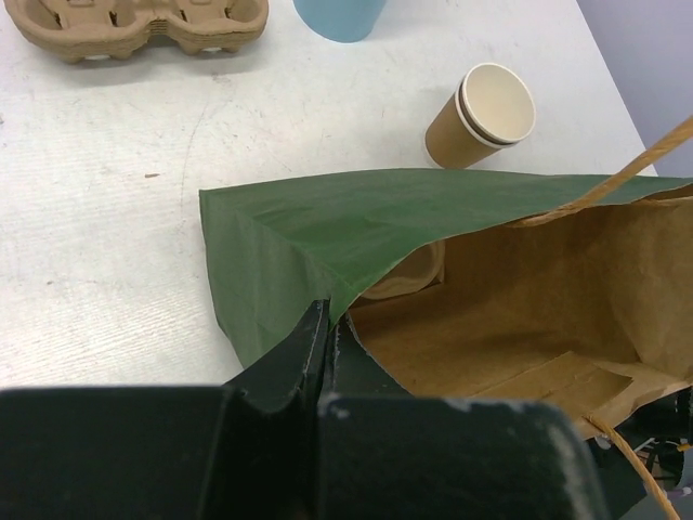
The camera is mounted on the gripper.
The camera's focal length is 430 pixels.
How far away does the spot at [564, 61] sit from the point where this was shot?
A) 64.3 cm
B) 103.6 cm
A
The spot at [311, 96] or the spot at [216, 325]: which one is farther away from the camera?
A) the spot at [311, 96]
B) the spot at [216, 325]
A
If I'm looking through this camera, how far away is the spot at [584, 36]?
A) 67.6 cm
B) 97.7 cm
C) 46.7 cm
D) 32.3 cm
A
